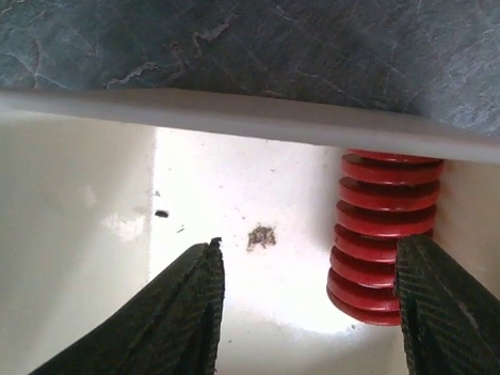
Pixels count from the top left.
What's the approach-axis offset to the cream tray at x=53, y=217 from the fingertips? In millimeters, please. Roughly 6 millimeters ahead of the tips.
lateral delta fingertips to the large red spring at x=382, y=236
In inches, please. Approximately 0.9 inches to the right.
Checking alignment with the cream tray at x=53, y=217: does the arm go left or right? Left, that's it.
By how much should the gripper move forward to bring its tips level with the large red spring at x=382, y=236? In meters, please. Something like 0.022 meters.
